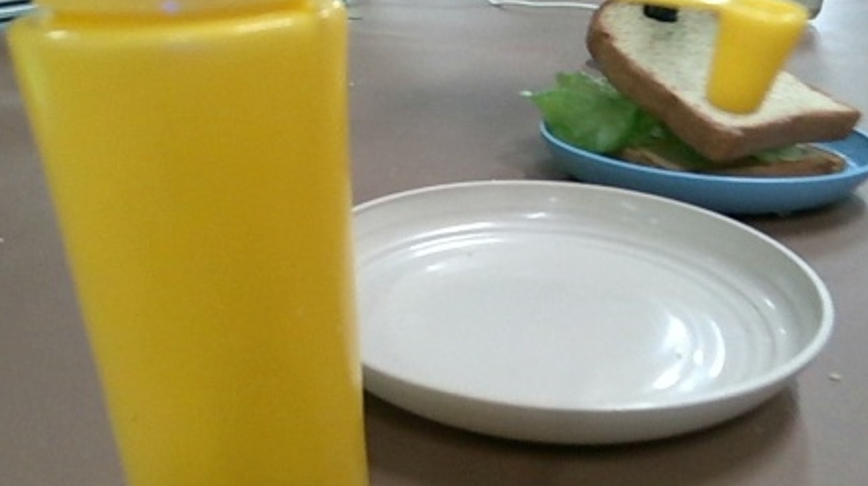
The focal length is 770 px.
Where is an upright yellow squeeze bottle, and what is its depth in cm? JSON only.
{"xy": [197, 274], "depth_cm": 10.7}
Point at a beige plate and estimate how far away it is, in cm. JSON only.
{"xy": [584, 304], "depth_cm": 31.1}
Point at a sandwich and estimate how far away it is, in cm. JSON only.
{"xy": [678, 76], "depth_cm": 42.3}
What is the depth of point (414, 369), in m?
0.263
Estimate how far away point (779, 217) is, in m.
0.410
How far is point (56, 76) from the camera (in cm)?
9.6
